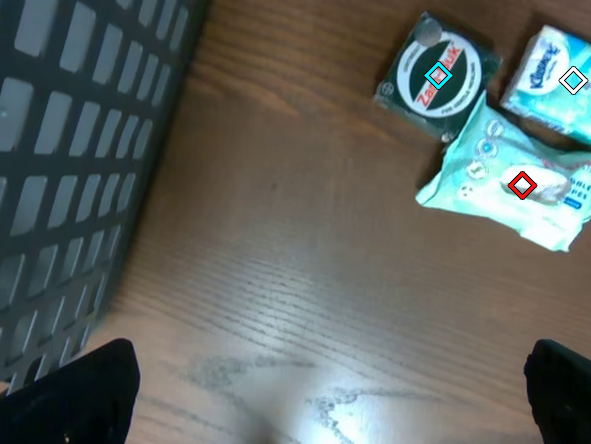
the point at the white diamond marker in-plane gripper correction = Right: 160 millimeters and up: 42 millimeters
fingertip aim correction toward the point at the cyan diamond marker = Right: 74 millimeters and up: 43 millimeters
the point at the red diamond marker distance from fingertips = 229 millimeters
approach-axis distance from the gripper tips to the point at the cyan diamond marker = 212 millimeters
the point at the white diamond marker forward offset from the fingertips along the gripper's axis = 202 millimeters
